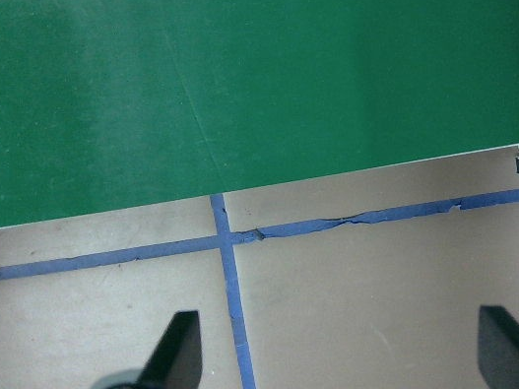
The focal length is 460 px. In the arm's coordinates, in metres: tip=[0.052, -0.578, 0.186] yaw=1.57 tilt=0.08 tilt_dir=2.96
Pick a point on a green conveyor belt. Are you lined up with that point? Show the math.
Green conveyor belt: pixel (244, 58)
Going straight down, the gripper lands at: (315, 220)
Offset right in the image ≈ -0.043 m
Offset up in the image ≈ 0.111 m
Image right, in the arm's axes = (cos(yaw), sin(yaw)) = (cos(1.57), sin(1.57)) = (0.001, 1.000)
Image up, in the arm's axes = (-sin(yaw), cos(yaw)) = (-1.000, 0.001)
Move = offset right × image right + offset up × image up = -0.043 × (0.001, 1.000) + 0.111 × (-1.000, 0.001) = (-0.111, -0.043) m
New position = tip + move = (0.052, -0.578) + (-0.111, -0.043) = (-0.059, -0.621) m
Length of the move = √((-0.111)² + (-0.043)²) = 0.119 m
Lined up (within 0.02 m)? 0.119 ≥ 0.02, so no
